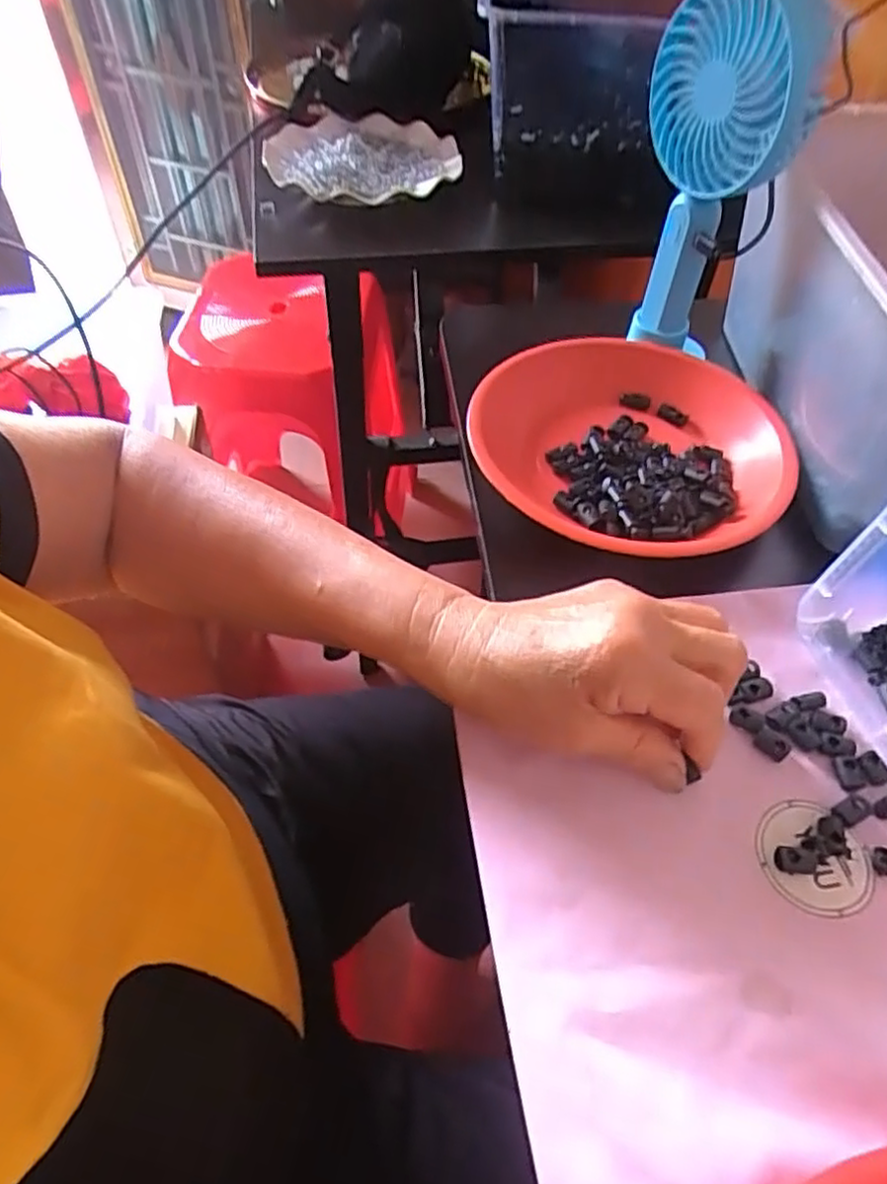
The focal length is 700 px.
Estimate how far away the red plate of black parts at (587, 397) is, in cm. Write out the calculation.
Edge pixels: (468, 409), (798, 484)
True span ≈ 21.2 cm
Apparent span = √((798 − 468)² + (484 − 409)²) = 338 px
Depth = focal length × true span ÷ apparent span = 700 × 21.2 ÷ 338 = 43.9 cm
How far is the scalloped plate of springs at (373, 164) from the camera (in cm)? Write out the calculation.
Edge pixels: (260, 157), (462, 162)
True span ≈ 19.9 cm
Apparent span = √((462 − 260)² + (162 − 157)²) = 202 px
Depth = focal length × true span ÷ apparent span = 700 × 19.9 ÷ 202 = 69.0 cm
